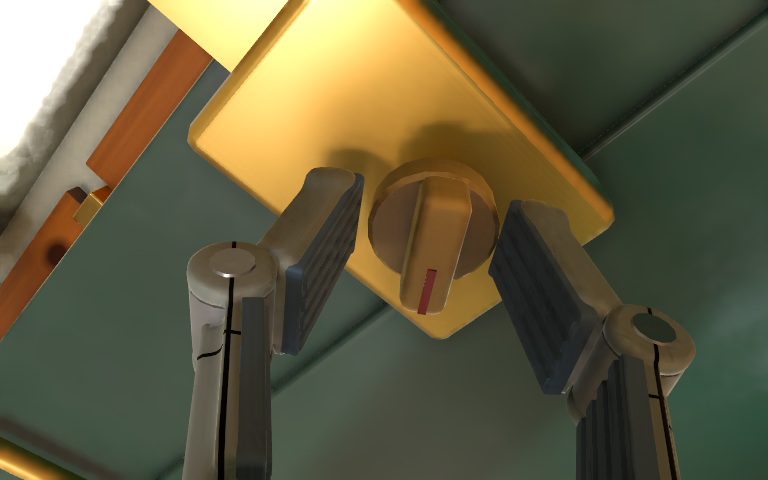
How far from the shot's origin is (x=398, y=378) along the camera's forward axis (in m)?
0.218

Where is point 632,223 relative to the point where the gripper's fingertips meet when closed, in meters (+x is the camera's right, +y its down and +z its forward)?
(0.069, -0.007, 0.045)

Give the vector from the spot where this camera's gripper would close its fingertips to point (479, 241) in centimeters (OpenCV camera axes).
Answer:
(1.4, -0.1, 1.0)

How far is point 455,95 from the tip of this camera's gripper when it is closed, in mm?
37

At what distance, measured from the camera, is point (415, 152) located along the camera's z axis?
5.41 inches

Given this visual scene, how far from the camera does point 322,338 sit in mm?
216

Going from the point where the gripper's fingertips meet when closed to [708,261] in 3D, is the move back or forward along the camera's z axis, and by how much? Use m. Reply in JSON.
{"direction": "forward", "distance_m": 0.051}

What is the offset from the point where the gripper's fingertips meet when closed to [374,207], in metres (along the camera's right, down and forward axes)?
(-0.013, -0.010, 0.008)

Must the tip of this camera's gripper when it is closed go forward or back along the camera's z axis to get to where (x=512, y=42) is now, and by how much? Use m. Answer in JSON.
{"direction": "forward", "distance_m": 0.023}

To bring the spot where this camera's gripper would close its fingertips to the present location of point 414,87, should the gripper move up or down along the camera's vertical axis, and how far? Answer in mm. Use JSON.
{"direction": "up", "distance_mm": 38}

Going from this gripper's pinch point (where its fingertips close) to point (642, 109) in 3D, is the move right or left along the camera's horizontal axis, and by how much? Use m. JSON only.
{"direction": "right", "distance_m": 0.063}

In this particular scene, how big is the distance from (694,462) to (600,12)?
19.9 cm

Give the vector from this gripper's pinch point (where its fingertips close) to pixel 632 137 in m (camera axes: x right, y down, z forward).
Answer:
(0.062, -0.032, 0.030)

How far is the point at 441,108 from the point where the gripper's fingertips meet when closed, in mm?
34

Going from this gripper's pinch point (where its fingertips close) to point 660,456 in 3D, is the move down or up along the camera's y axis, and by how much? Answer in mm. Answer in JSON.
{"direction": "down", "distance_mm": 28}

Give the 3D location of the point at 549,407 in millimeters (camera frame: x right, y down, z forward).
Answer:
(69, 69, 221)

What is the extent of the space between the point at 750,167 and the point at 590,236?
5.7 cm

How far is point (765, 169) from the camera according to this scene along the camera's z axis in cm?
15.9

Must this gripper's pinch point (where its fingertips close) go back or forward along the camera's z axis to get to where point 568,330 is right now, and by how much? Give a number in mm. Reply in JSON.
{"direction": "back", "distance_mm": 28}
